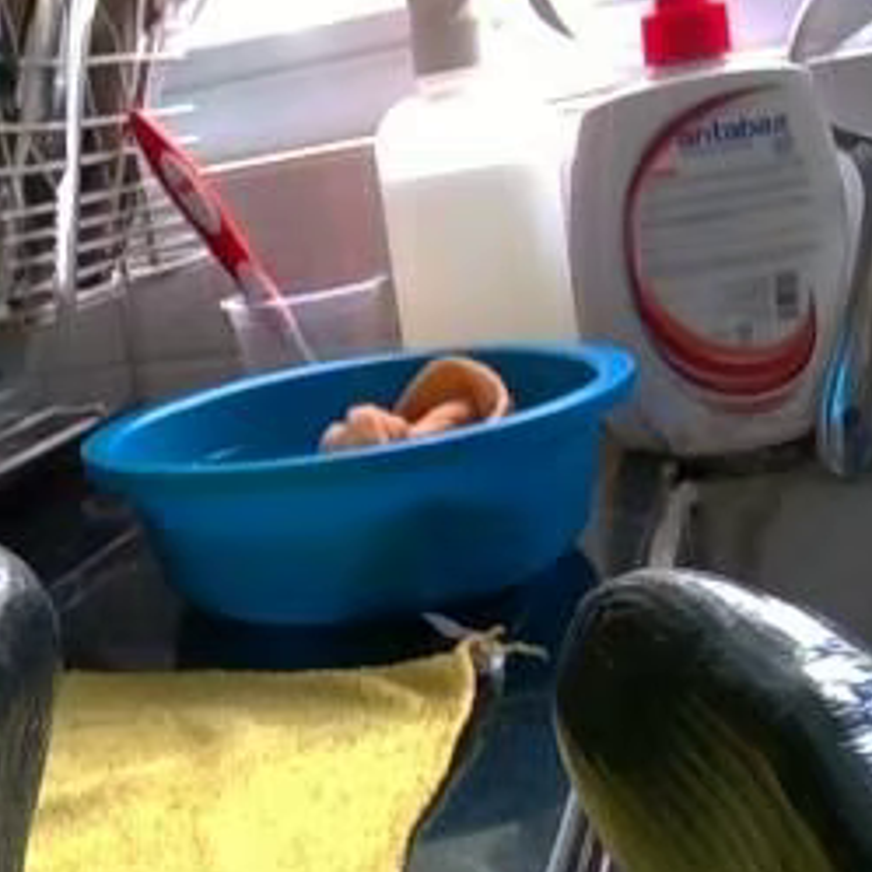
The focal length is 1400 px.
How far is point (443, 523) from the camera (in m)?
0.368
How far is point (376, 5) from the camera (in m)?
0.576
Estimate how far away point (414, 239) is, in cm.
54.5
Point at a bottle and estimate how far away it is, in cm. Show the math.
Position in the image: (705, 180)
Edge pixels: (570, 187), (835, 160)
Span in the image = √((835 − 570)² + (187 − 160)²) = 266 px
Real span ≈ 8.9 cm
Distance from the camera = focal length × real span / span in the image = 1400 × 8.9 / 266 = 46.8 cm
